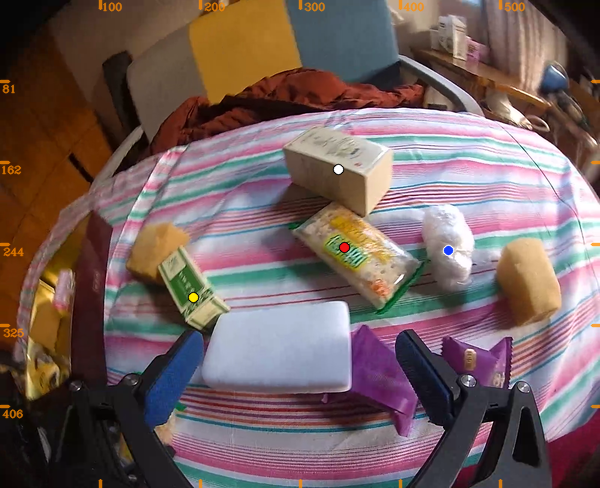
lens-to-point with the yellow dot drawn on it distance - 6.5 in
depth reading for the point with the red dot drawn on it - 6.9 in
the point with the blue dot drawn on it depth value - 5.6 in
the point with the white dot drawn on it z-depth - 7.3 in
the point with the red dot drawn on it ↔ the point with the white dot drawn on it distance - 2.7 in
